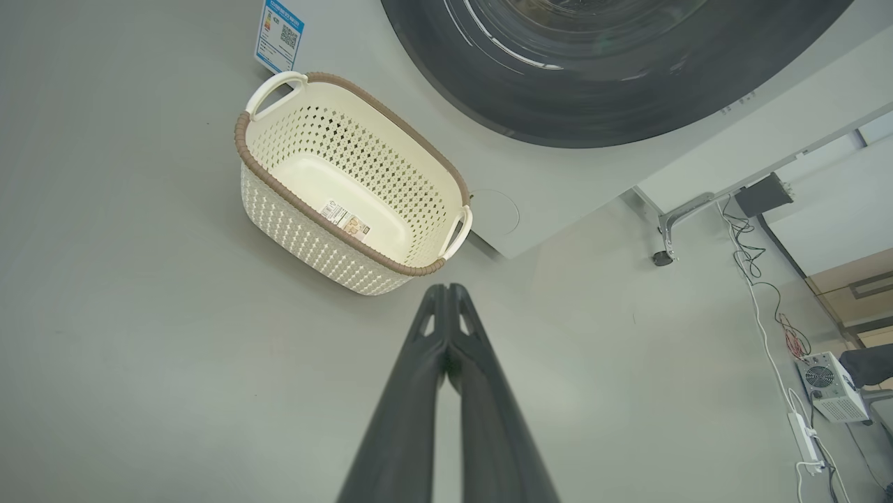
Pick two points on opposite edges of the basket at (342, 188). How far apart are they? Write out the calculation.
Physical size ≈ 25.1 cm
Endpoints: (292, 254), (398, 116)
Size in the image = √((398 − 292)² + (254 − 116)²) = 174 px
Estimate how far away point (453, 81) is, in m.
0.43
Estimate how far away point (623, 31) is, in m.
0.39
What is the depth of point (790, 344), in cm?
178.9
